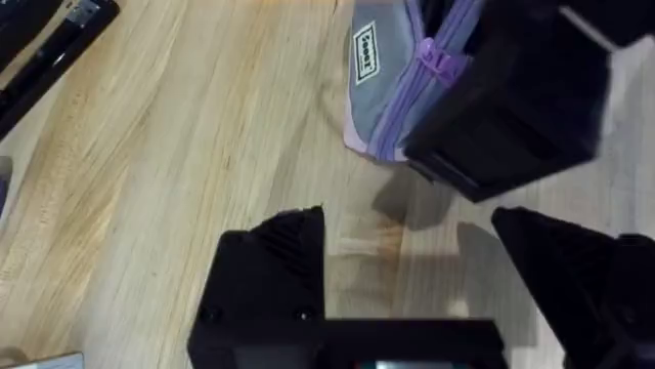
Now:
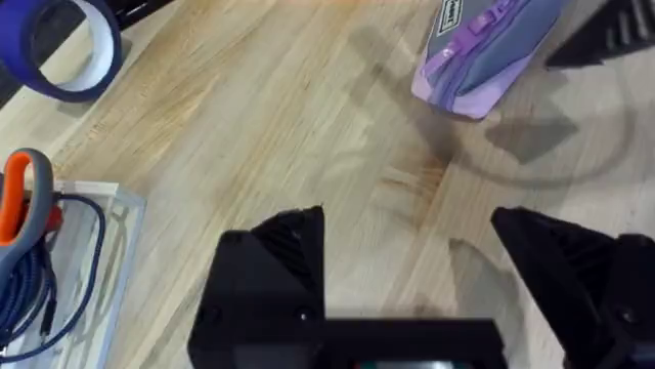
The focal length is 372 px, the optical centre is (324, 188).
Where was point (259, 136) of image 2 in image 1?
[190, 239]
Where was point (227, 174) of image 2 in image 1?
[166, 295]
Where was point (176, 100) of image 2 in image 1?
[84, 219]
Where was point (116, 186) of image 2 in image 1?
[34, 367]
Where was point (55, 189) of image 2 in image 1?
out of view
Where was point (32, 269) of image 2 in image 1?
out of view
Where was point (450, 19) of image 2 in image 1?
[367, 64]
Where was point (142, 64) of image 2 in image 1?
[32, 182]
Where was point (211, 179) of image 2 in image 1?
[149, 306]
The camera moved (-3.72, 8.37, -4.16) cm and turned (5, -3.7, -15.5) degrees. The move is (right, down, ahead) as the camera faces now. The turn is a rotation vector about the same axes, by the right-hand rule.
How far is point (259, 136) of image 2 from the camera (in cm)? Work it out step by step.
Match in image 1: (190, 239)
Lens distortion: small
With the camera's turn undone = (190, 239) rotated by (-5, 3.7, 15.5) degrees = (202, 236)
Parallax in y = 236 - 136 = 100 px
Pixels from centre = 236 - 188 = 48 px
Depth = (focal length · move down - pixels from centre · move ahead) / parallax = (372 · 8.37 - 48 · (-4.16)) / 100 = (3113.64 - (-199.68)) / 100 = 3313.32 / 100 = 33.1 cm
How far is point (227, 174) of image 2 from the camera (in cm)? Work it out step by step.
Match in image 1: (166, 295)
Lens distortion: small
With the camera's turn undone = (166, 295) rotated by (-5, 3.7, 15.5) degrees = (163, 284)
Parallax in y = 284 - 174 = 110 px
Pixels from centre = 284 - 188 = 96 px
Depth = (focal length · move down - pixels from centre · move ahead) / parallax = (372 · 8.37 - 96 · (-4.16)) / 110 = (3113.64 - (-399.36)) / 110 = 3513 / 110 = 31.9 cm
